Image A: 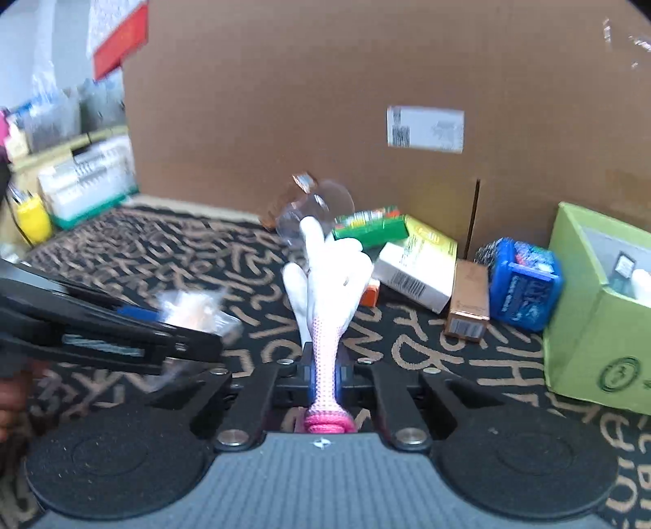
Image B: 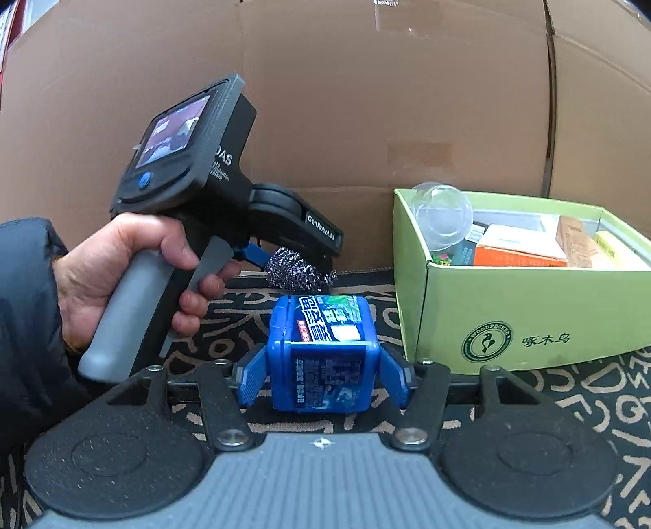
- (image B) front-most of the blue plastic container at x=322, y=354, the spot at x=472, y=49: the blue plastic container at x=322, y=354
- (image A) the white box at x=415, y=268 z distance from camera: 23.3 centimeters
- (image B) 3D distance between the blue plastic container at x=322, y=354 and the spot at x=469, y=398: 6.0 centimeters
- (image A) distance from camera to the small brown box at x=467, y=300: 20.9 centimeters
